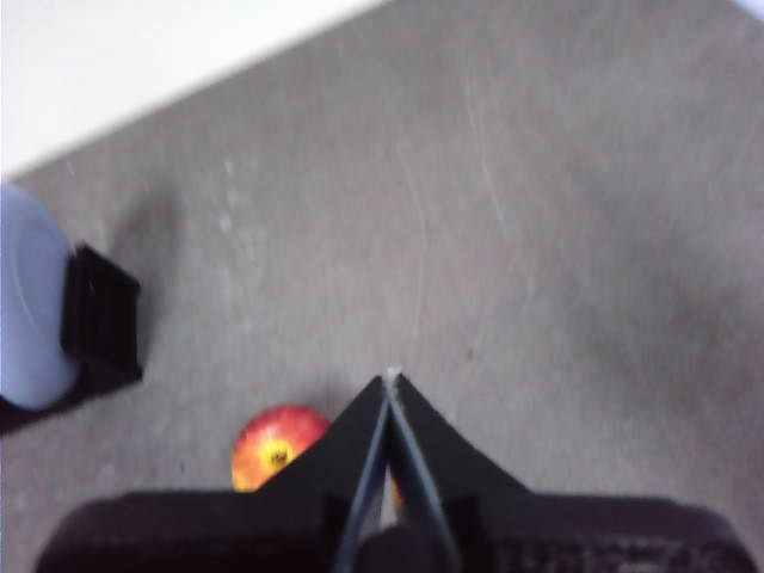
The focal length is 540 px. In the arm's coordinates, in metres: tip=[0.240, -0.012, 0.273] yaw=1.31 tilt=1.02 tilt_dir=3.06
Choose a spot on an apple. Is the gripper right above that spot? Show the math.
Apple: pixel (288, 429)
Spot straight below the gripper: (506, 564)
Gap right in the image ≈ -0.129 m
Gap up in the image ≈ 0.076 m
Image right, in the arm's axes = (cos(yaw), sin(yaw)) = (cos(1.31), sin(1.31)) = (0.258, 0.966)
Image up, in the arm's axes = (-sin(yaw), cos(yaw)) = (-0.966, 0.258)
Move = gap right × image right + gap up × image up = -0.129 × (0.258, 0.966) + 0.076 × (-0.966, 0.258) = (-0.107, -0.105) m
Target = tip + move = (0.240, -0.012) + (-0.107, -0.105) = (0.133, -0.117) m
Distance to move = √((-0.107)² + (-0.105)²) = 0.150 m
Lined up (within 0.02 m)? 0.150 ≥ 0.02, so no
